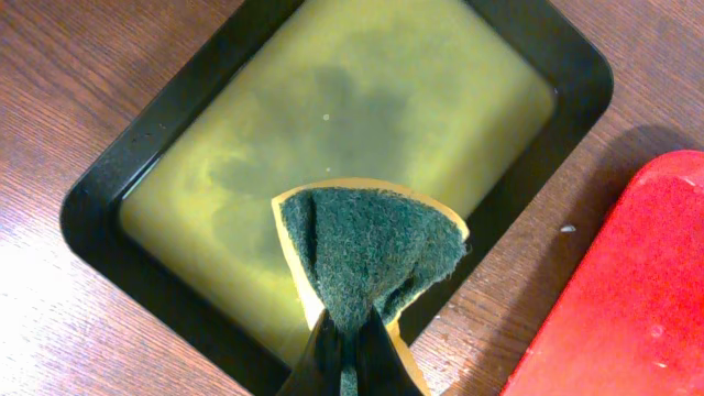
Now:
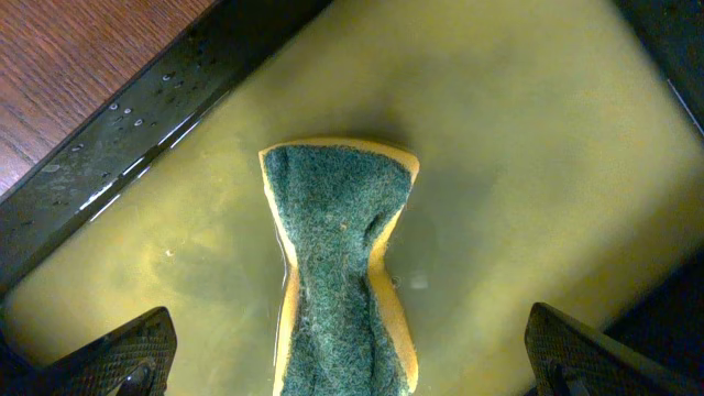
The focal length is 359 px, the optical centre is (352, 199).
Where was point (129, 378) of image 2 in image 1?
on the gripper
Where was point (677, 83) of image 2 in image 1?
[501, 30]
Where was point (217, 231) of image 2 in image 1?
[245, 150]
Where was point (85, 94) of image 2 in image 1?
[160, 80]
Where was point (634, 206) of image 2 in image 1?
[496, 104]
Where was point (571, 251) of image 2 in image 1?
[464, 137]
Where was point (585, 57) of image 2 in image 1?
[446, 23]
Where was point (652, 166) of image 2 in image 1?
[501, 79]
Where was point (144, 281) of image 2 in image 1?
[204, 186]
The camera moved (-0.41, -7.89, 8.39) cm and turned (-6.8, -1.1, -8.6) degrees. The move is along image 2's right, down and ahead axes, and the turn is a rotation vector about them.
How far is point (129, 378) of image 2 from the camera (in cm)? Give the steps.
In image 1: it moves with the camera, so can't triangulate
Depth by eye ≈ 7.7 cm
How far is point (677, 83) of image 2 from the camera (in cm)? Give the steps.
In image 1: (501, 30)
Lens distortion: small
Without the rotation = (501, 30) rotated by (6.8, 1.1, 8.6) degrees = (548, 0)
Parallax in x = 548 - 677 = -129 px
Pixels from centre = 548 - 352 = 196 px
Depth = (focal length · move right - pixels from centre · move ahead) / parallax = (359 · (-0.41) - 196 · 8.39) / (-129) = (-147.19 - 1644.44) / (-129) = -1791.63 / (-129) = 13.9 cm
